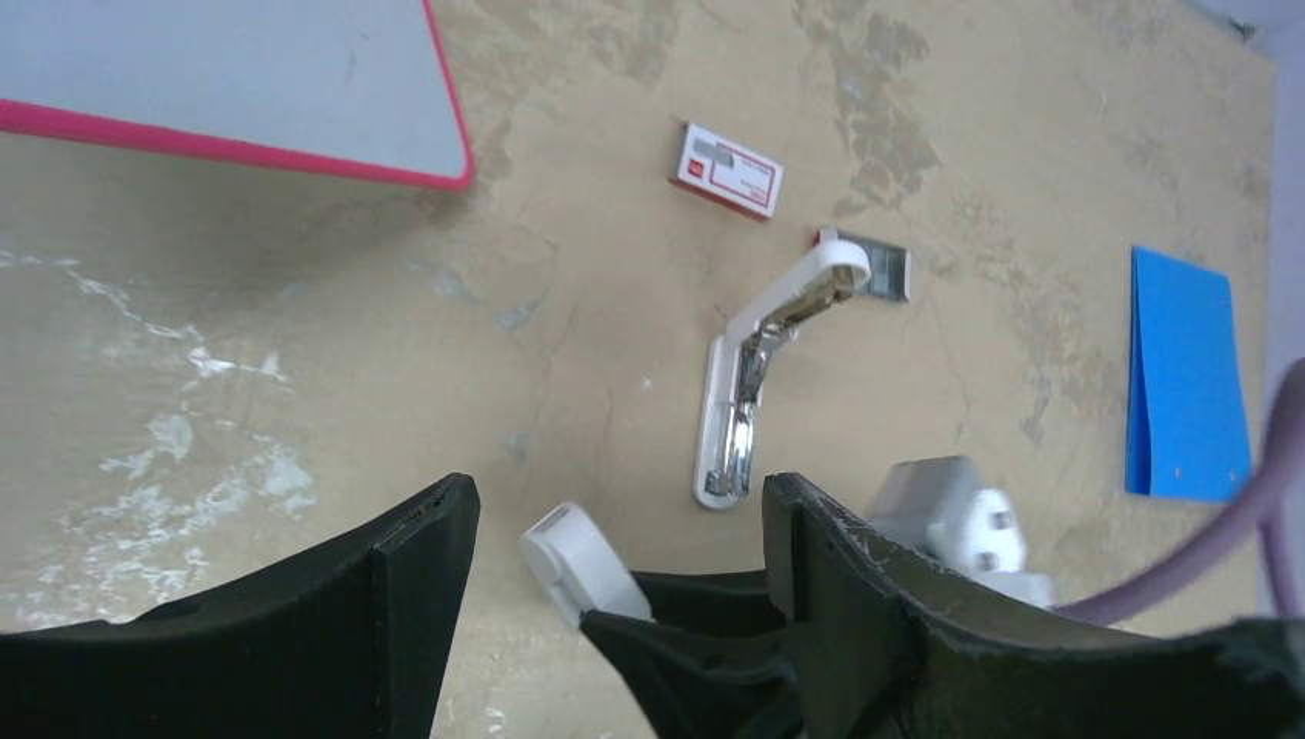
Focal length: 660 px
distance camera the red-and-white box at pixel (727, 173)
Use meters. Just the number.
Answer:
0.403
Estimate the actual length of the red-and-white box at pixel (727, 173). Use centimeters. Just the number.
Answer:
6.8
